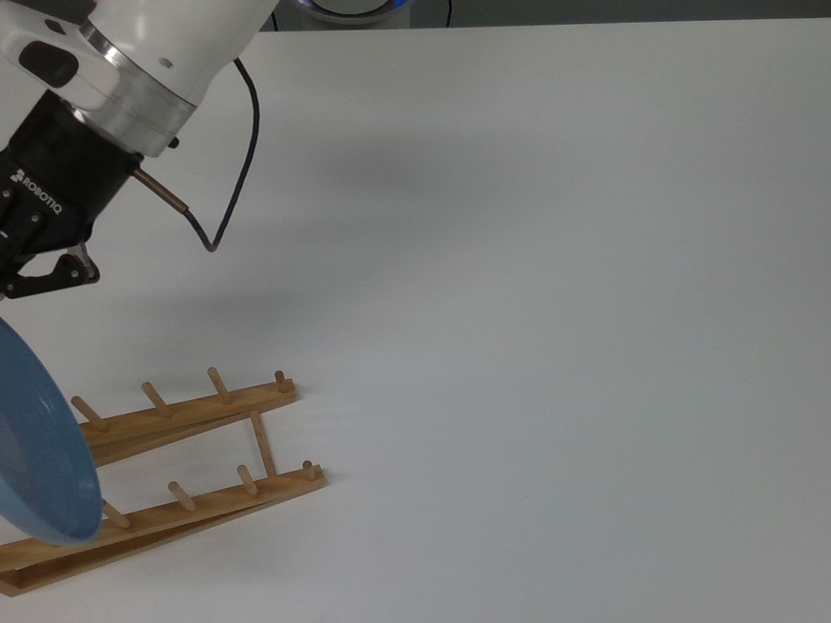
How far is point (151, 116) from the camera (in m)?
0.557
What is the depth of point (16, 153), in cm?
55.8
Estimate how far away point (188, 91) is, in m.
0.563
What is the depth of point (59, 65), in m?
0.522
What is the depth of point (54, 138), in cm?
55.2
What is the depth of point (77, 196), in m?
0.569
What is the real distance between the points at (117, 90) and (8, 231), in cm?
13.4
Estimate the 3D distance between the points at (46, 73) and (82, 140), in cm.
4.8
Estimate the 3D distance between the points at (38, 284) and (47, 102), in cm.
12.4
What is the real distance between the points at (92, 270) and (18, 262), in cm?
5.0
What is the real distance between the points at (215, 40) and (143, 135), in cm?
7.9
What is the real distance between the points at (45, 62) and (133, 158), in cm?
9.4
